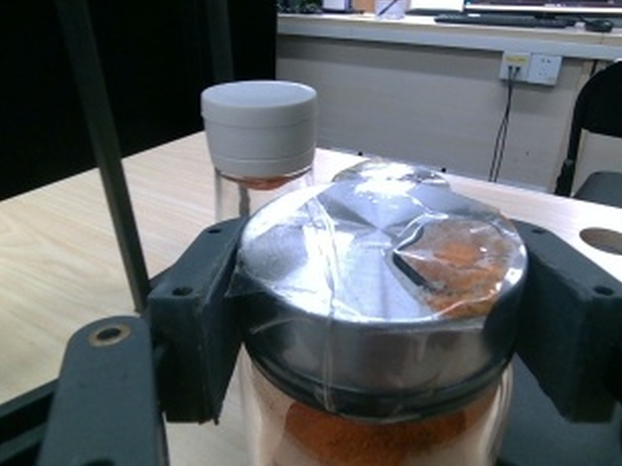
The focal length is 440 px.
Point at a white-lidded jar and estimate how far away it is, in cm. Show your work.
Position in the image: (258, 112)
Edges: (211, 153), (314, 140)
Span in pixels = sqrt((314 - 211)^2 + (153 - 140)^2) = 104 px
Real span: about 5.1 cm
Depth = focal length * real span / span in pixels = 440 * 5.1 / 104 = 21.6 cm
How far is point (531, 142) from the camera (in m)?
1.550
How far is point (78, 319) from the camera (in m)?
0.306
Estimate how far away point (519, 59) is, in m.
1.456
